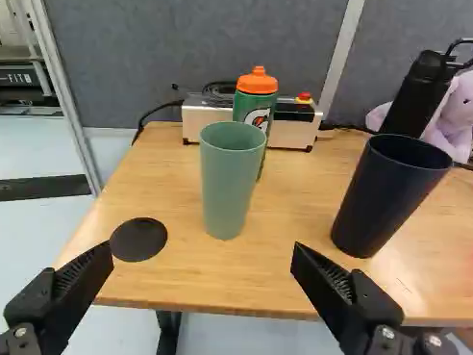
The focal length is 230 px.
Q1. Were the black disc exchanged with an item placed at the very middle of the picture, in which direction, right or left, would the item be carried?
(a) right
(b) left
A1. b

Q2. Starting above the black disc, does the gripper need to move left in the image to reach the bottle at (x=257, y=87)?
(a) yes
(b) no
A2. b

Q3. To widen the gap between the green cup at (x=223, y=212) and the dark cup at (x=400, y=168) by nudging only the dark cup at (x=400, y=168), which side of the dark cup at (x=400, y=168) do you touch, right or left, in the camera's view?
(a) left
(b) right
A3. a

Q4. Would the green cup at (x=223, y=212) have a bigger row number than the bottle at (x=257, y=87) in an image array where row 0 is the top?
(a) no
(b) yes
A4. b

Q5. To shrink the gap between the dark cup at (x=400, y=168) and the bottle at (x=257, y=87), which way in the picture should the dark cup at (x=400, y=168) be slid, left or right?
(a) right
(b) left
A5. b

